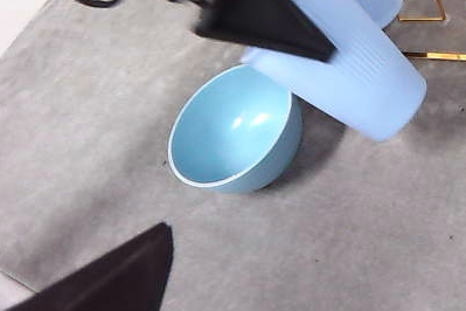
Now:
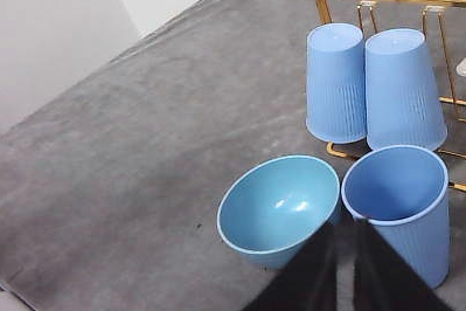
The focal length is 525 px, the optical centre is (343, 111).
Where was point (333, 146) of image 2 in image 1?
hidden
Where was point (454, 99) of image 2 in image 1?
out of view
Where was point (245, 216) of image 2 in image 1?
[203, 144]
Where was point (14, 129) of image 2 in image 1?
out of view
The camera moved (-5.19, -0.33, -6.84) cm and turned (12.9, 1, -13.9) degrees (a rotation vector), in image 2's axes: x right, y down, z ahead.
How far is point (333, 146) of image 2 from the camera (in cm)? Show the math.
Same point in image 1: hidden, so can't triangulate
Depth by eye ~ 62.1 cm
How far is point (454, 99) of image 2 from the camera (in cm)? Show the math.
Same point in image 1: out of view, so can't triangulate
Depth by eye ~ 60.3 cm
